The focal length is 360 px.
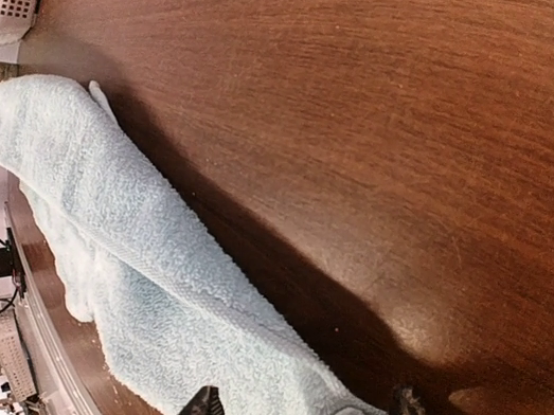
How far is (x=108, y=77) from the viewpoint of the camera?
20.6 centimetres

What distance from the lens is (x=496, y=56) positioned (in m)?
0.07

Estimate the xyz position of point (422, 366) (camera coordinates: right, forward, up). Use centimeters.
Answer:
(3.9, 8.6, -4.4)

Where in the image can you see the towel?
[170, 299]

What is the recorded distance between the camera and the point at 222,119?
13.1cm

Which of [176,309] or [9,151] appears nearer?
[176,309]

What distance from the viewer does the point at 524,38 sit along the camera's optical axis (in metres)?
0.06

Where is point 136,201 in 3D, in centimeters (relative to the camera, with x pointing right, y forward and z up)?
(-5.5, 13.2, 0.2)

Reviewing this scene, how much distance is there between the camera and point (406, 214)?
0.286 ft

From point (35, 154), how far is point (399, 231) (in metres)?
0.18

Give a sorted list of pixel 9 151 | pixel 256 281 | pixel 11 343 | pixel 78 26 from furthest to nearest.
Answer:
pixel 11 343 > pixel 78 26 > pixel 9 151 > pixel 256 281

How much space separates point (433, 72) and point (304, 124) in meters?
0.04

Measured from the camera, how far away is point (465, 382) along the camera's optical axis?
7.8 centimetres

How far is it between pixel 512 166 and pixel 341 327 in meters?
0.07

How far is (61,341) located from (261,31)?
17.70 inches

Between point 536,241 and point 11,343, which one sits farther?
point 11,343

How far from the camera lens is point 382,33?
0.09 meters

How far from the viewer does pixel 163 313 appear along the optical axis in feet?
0.45
